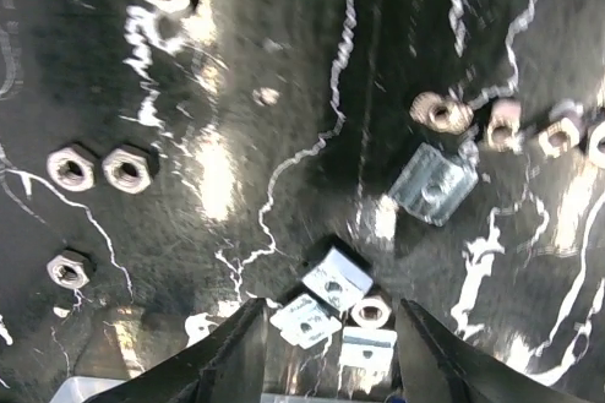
Q1. Suppose the picture were reflected as in a mirror. Where would the silvery nut at (71, 268) sit relative to the gripper, left or right?
A1. right

Q2. Viewed upside down, would the silvery nut at (71, 268) look higher in the photo than the hex nut at (71, 164)?
A2. yes

Q3. If the photo were flipped horizontally, which side would the hex nut at (71, 164) be on, right or left?
A3. right

Q4. If the arm jogs its gripper a bit to the left in the camera image, does that move it toward or away from the hex nut at (71, 164)?
A4. toward

